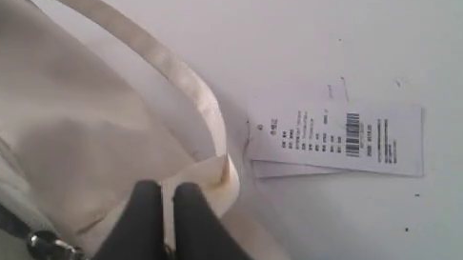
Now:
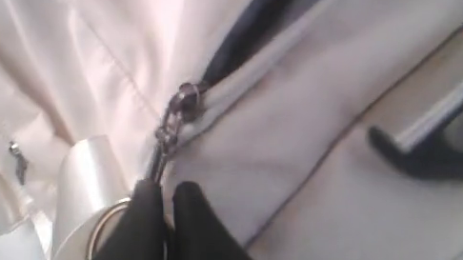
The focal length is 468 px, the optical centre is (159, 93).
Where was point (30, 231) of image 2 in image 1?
out of view
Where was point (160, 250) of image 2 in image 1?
on the gripper
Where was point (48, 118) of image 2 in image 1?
out of view
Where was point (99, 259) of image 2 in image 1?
on the gripper
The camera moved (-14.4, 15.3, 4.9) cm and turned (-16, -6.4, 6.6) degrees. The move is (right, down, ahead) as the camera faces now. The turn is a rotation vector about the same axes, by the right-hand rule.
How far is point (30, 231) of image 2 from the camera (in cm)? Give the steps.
Same point in image 1: out of view, so can't triangulate
Depth by eye ≈ 35.9 cm
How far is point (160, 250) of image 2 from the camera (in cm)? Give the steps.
Same point in image 1: it moves with the camera, so can't triangulate
Depth by eye ≈ 8.8 cm
